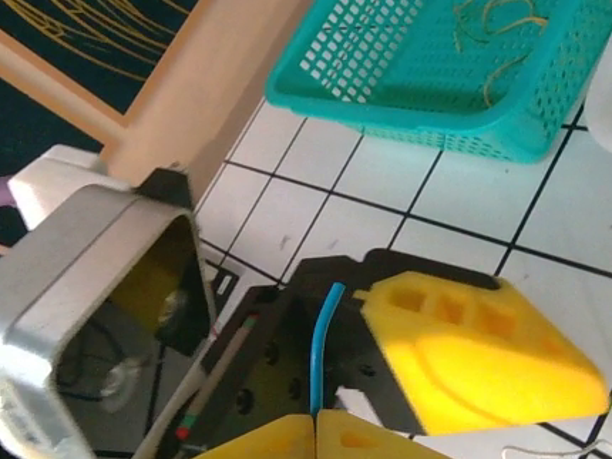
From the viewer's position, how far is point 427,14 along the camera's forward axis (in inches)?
22.05

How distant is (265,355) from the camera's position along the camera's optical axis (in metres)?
0.154

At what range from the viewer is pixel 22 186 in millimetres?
115

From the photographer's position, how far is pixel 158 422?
0.461ft

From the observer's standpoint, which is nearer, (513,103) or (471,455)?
(513,103)

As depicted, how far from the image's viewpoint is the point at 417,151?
0.499m

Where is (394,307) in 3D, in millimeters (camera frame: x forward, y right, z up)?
(152, 24, -21)

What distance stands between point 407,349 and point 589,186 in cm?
28.8

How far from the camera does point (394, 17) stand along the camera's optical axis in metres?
0.555

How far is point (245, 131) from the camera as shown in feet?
2.308

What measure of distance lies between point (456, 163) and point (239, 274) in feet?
0.807

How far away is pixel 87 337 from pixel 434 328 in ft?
0.280

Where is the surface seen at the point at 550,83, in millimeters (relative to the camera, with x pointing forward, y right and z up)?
(365, 158, 94)

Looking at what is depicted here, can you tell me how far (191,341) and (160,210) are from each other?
0.050 m

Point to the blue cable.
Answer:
[319, 347]

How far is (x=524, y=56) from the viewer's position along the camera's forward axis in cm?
46.1

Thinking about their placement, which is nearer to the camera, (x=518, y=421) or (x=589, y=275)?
(x=518, y=421)

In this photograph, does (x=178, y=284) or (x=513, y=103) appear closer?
(x=178, y=284)
